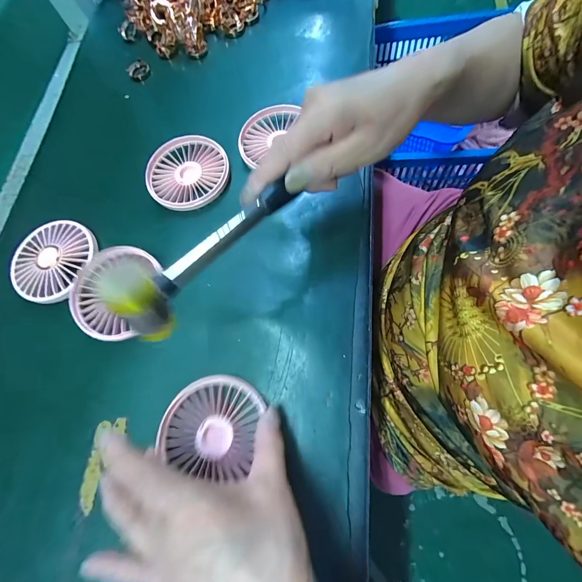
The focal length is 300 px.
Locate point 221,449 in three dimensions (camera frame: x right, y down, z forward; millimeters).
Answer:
(-54, 122, 231)

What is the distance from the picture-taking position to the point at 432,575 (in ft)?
2.43

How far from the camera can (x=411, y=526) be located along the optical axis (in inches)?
31.90

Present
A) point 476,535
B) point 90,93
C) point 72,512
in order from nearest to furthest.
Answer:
1. point 72,512
2. point 90,93
3. point 476,535

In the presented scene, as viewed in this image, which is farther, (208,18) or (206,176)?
(208,18)

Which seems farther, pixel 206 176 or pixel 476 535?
pixel 476 535

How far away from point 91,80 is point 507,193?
18.48 inches

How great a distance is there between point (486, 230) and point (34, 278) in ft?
1.34

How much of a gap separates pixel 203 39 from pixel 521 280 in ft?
1.44

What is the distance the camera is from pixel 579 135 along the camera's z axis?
18.4cm

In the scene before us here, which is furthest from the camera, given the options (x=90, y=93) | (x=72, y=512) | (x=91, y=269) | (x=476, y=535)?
(x=476, y=535)

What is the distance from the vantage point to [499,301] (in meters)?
0.19

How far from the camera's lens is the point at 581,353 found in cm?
15.0

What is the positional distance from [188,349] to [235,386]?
5.4 cm

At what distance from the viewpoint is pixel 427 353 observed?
10.47 inches

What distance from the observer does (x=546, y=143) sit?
0.662ft

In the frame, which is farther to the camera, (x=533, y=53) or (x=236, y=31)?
(x=236, y=31)

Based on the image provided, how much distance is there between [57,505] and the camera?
0.789ft

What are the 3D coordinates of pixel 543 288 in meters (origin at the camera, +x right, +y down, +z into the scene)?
(0.154, -0.001, 0.182)

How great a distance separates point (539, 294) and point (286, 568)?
211 millimetres

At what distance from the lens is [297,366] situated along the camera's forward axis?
9.95 inches

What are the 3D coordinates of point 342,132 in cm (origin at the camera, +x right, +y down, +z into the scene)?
(3.3, -10.1, 19.0)

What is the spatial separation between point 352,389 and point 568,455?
0.428 feet
